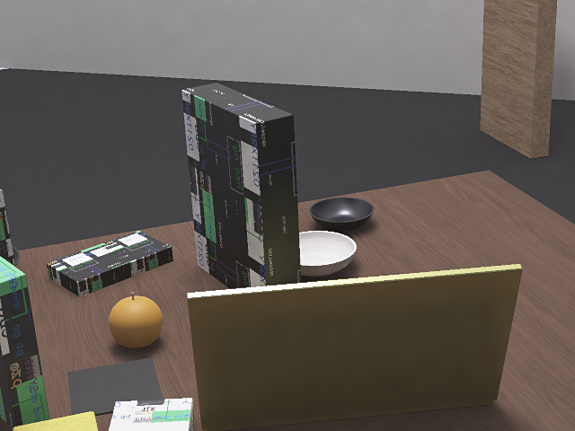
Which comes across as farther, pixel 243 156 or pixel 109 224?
pixel 109 224

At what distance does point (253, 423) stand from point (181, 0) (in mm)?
4267

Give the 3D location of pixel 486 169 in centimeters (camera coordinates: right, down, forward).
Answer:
(75.9, -17.7, 381.0)

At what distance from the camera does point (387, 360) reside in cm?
103.4

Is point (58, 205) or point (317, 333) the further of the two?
point (58, 205)

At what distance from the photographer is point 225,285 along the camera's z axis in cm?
140.0

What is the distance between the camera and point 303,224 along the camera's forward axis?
1592 millimetres

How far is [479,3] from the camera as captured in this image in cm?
456.4

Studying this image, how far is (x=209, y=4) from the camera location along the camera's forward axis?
505.1cm

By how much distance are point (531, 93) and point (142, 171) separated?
1.54 meters

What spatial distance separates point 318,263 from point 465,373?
1.386 feet

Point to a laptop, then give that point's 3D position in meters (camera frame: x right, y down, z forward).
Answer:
(351, 347), at (0.065, 0.134, 1.014)

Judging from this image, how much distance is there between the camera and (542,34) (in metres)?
3.70

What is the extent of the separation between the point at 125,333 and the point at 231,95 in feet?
1.13

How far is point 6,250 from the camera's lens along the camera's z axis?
1258mm

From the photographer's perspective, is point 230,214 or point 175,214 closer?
point 230,214

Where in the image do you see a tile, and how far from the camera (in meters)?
[112, 386], 1.170 meters

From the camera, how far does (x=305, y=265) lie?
1.38 m

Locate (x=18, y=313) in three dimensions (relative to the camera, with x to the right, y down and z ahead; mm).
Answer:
(-284, 104, 1055)
